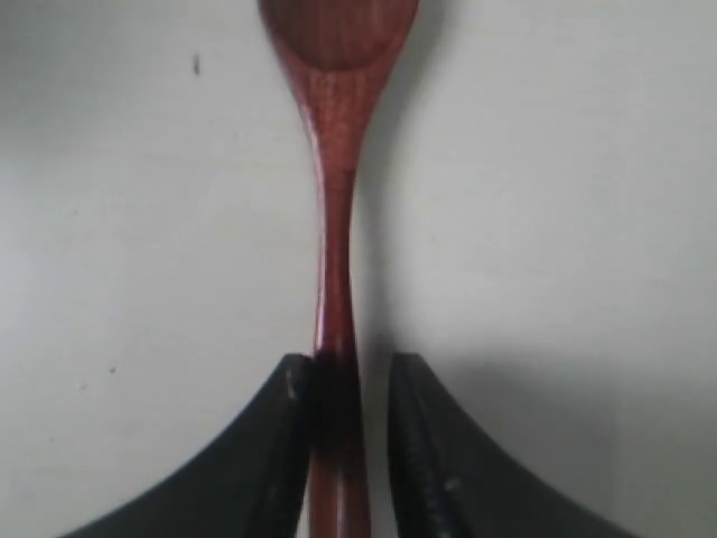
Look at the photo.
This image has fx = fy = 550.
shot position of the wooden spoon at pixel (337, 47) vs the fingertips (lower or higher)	higher
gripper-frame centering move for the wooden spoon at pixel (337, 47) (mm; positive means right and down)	(-4, -70)
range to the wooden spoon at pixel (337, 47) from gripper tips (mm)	78
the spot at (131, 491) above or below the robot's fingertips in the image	below
